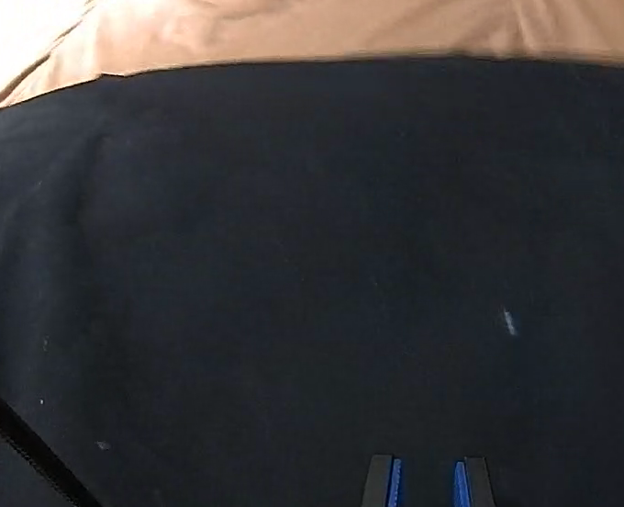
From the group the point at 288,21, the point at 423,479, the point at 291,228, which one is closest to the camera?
the point at 423,479

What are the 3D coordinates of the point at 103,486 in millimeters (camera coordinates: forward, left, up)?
(155, 67, -68)

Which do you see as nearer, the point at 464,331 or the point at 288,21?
the point at 464,331

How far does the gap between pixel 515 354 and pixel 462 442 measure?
0.092ft

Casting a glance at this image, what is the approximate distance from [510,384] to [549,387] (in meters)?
0.010

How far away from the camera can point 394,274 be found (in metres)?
0.168

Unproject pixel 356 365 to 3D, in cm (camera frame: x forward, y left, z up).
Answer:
(15.6, -1.2, -3.1)

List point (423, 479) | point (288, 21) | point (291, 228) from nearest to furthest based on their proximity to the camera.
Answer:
point (423, 479)
point (291, 228)
point (288, 21)

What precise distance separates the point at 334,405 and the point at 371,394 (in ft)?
0.035

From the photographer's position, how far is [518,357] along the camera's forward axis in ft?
0.464

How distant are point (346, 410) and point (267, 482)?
0.030 meters

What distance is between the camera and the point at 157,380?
17.3 cm

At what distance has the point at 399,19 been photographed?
0.963 feet

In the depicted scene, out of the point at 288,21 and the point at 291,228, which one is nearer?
the point at 291,228

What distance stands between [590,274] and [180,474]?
133mm

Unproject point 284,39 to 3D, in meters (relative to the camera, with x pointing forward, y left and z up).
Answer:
(0.327, 0.020, 0.129)

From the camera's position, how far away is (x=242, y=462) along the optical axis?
0.492 ft

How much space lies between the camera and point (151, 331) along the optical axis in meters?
0.185

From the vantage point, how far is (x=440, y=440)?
13.6 cm

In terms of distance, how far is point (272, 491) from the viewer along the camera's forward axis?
0.142 m

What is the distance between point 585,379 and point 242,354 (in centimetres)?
10.0

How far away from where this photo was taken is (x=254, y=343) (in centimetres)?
17.0
